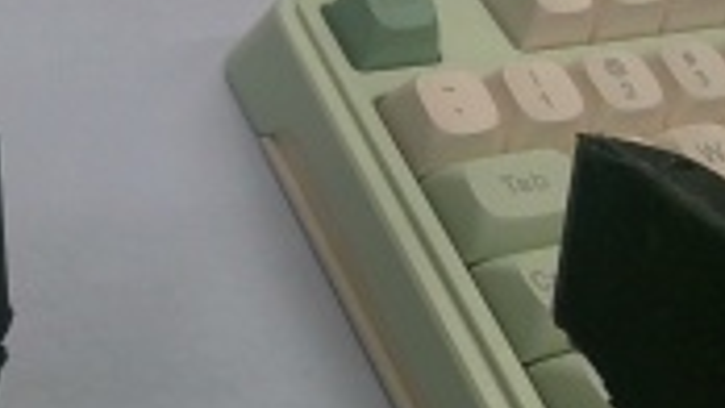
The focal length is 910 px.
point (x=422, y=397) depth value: 0.156 metres
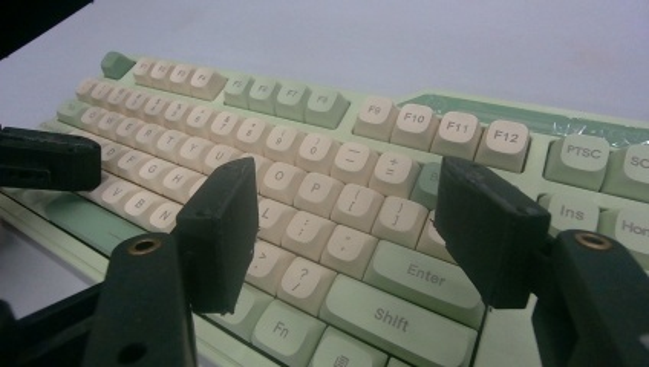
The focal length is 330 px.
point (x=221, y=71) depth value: 0.208 metres
